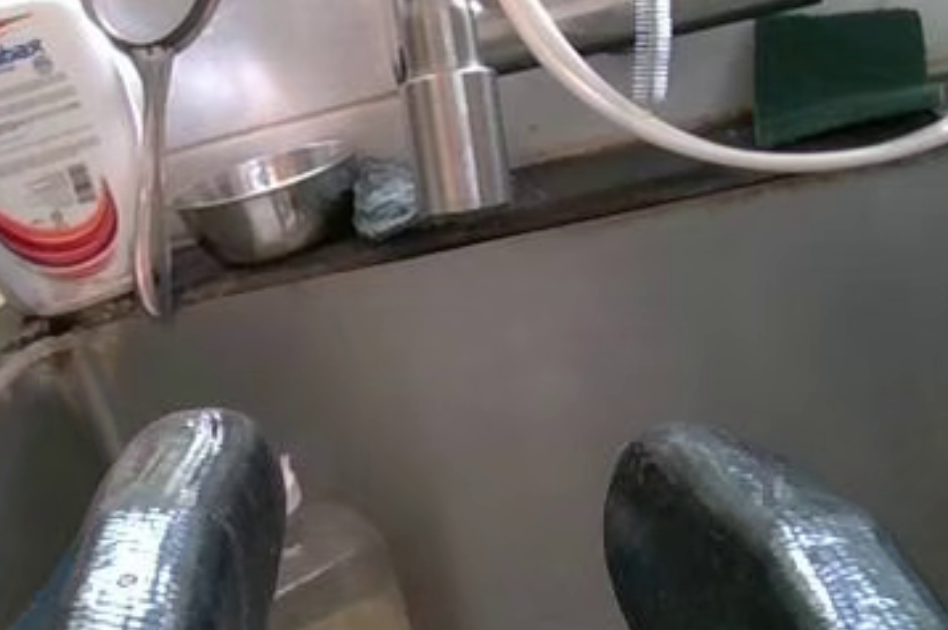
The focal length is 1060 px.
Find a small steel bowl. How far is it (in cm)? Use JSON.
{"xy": [284, 202], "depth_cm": 42.8}
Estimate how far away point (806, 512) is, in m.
0.072
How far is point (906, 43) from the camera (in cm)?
39.8
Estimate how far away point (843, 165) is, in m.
0.365
